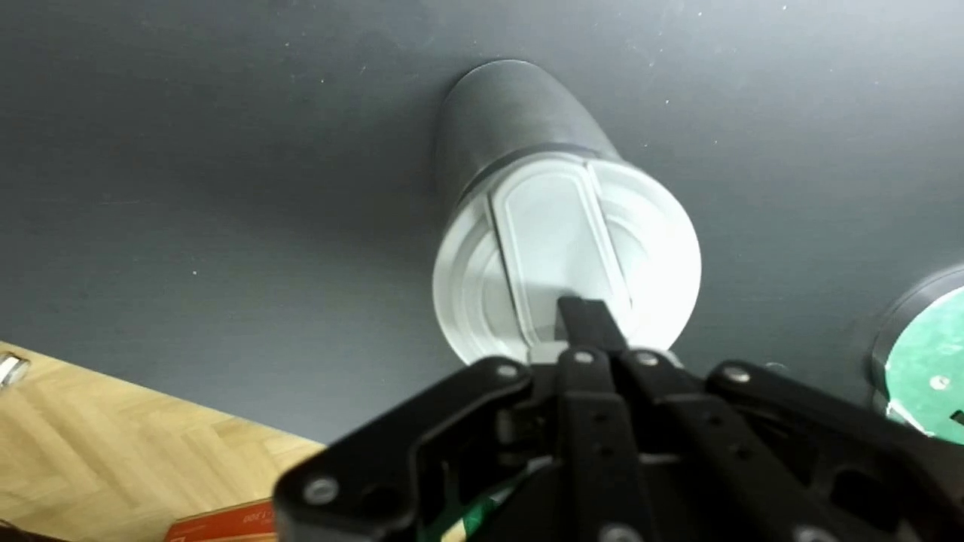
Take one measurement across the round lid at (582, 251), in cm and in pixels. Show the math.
Actual size ~ 9.3 cm
Opposite edges: (435, 263), (697, 243)
Size in pixels = sqrt((697 - 435)**2 + (263 - 243)**2) = 263 px
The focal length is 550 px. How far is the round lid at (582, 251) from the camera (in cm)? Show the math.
Distance from the camera = focal length * actual size / size in pixels = 550 * 9.3 / 263 = 19.4 cm
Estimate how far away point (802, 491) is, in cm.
7.8
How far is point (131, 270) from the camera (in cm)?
42.4
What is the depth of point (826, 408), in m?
0.109
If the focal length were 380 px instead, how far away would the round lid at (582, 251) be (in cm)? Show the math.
Distance from the camera = focal length * actual size / size in pixels = 380 * 9.3 / 263 = 13.4 cm
